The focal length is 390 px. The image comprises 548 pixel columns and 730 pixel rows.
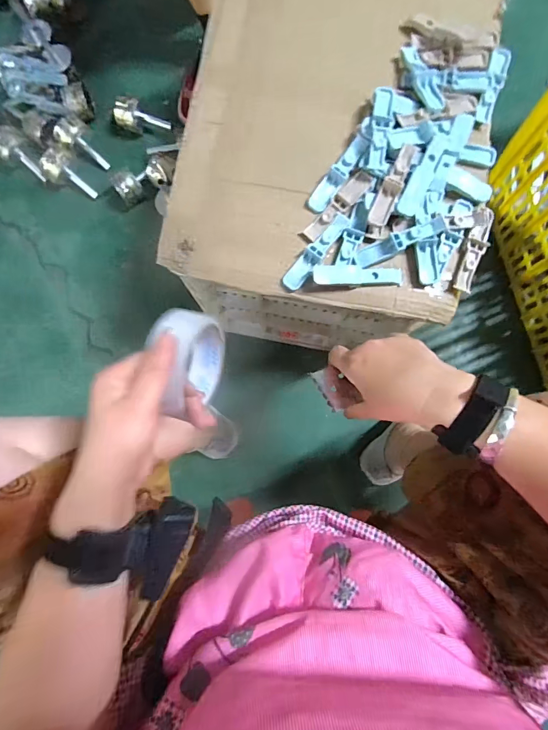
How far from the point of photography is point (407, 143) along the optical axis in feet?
1.412

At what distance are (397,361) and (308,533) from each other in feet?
0.607

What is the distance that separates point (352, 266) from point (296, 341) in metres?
0.313

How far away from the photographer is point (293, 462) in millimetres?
702

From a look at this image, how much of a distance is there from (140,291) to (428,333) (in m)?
0.573

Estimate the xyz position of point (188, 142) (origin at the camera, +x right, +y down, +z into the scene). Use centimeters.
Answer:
(-10.0, -26.1, 45.3)

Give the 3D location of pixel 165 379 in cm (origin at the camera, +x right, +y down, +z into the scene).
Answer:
(-7.8, 1.0, 28.1)

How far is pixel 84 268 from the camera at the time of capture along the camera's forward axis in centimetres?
77.7

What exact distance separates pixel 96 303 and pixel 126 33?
0.598 metres

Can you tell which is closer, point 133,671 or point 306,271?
point 133,671

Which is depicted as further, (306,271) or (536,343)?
(536,343)

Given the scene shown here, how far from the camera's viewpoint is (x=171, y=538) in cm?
29.7

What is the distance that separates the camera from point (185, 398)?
0.306 m

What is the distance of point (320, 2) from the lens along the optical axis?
50.2 centimetres

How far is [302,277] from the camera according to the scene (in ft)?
1.403

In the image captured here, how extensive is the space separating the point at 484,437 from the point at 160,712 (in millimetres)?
295

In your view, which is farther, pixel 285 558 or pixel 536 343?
pixel 536 343

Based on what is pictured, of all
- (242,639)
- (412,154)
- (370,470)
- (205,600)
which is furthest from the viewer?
(370,470)

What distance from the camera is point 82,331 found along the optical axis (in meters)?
0.764

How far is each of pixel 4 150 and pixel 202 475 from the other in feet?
2.362

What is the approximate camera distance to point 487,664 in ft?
0.979

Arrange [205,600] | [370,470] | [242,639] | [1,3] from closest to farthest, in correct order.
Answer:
1. [242,639]
2. [205,600]
3. [370,470]
4. [1,3]

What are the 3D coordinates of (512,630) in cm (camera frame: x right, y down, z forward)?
(19.6, 21.8, 32.2)
